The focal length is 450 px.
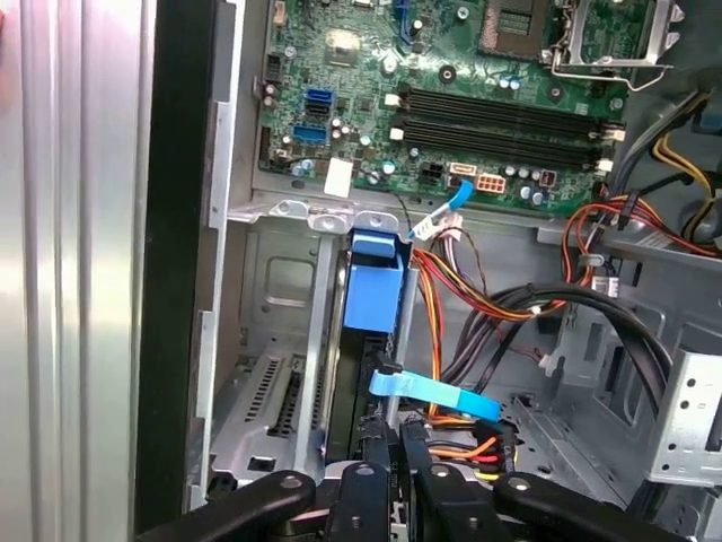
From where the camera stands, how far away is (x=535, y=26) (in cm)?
30.2

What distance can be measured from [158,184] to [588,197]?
0.961 ft

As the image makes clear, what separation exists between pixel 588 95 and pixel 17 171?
42.0cm

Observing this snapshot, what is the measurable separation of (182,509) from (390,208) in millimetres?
231

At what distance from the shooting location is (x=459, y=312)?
351 mm

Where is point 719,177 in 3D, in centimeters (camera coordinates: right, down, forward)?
(26.7, -7.4, 32.9)

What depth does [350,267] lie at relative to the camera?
18.7 centimetres

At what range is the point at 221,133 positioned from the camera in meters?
0.163

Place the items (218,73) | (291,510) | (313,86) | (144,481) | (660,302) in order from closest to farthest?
(291,510) < (218,73) < (144,481) < (660,302) < (313,86)

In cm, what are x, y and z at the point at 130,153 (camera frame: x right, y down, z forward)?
(-17.1, -9.2, 32.8)

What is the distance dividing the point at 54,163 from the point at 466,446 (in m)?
0.344

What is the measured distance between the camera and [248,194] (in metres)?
0.319

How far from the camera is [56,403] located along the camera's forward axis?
0.365 meters

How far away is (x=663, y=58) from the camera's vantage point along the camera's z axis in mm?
287

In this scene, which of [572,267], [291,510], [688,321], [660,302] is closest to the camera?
[291,510]

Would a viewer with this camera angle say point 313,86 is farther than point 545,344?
No

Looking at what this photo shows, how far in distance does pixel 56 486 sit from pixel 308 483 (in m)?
0.391

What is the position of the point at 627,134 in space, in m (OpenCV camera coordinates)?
(0.197, -0.105, 0.326)

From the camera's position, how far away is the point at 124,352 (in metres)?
0.358

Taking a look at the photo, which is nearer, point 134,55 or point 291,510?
point 291,510

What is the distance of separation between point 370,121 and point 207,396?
21.5cm

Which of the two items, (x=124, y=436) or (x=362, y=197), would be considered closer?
(x=362, y=197)

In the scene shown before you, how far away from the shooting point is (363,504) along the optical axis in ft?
0.318
